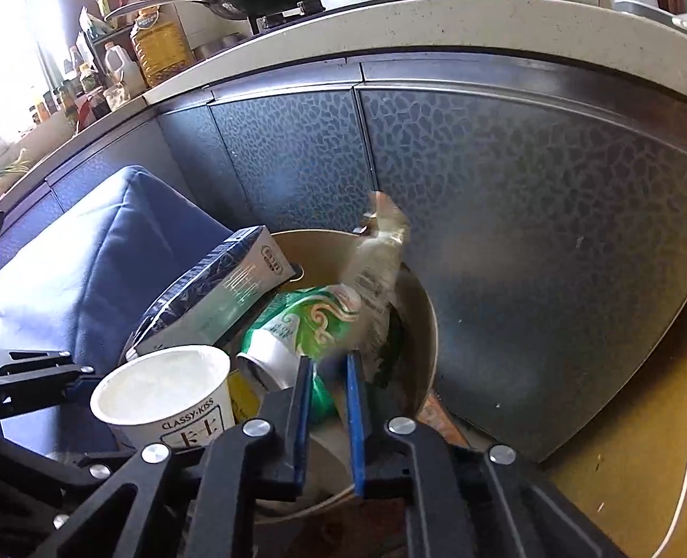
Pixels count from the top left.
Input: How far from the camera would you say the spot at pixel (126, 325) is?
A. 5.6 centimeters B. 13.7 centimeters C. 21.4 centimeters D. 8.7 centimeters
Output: C
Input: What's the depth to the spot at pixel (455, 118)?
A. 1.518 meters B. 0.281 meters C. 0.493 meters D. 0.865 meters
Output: B
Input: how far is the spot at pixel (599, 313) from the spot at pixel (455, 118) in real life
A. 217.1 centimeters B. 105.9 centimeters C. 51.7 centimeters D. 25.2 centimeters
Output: D
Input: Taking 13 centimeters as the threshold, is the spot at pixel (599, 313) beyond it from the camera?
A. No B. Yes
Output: B
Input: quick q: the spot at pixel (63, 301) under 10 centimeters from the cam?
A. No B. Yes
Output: A
